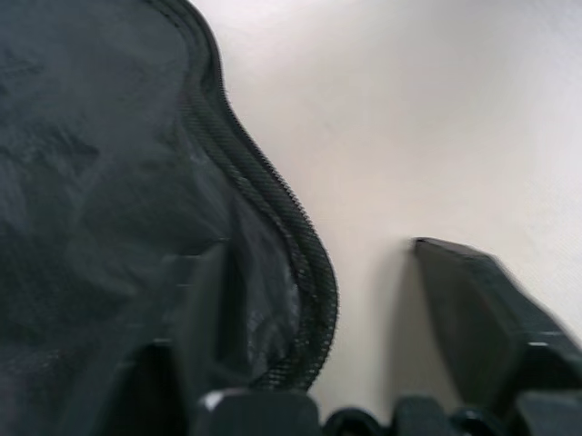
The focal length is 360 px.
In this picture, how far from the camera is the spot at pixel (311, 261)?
0.099 m
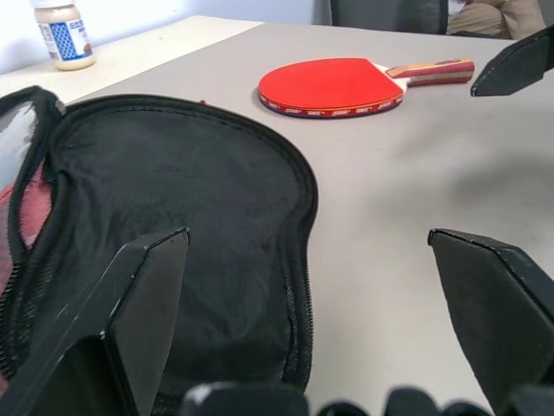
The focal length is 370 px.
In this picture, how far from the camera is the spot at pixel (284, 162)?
0.305 m
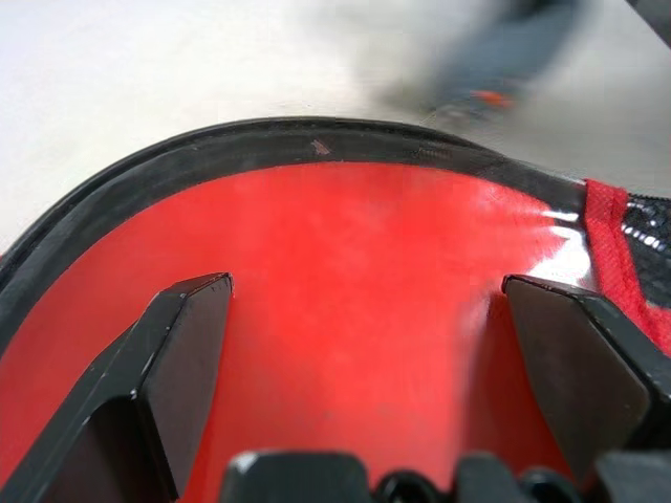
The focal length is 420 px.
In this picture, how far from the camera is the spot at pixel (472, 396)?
0.095 m
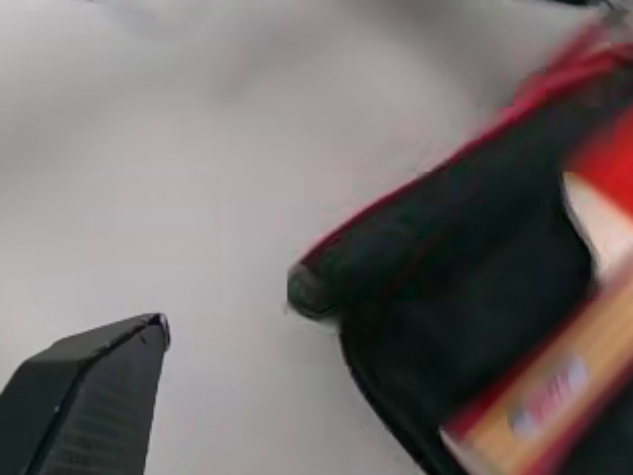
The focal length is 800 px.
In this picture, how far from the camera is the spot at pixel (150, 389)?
0.101 m
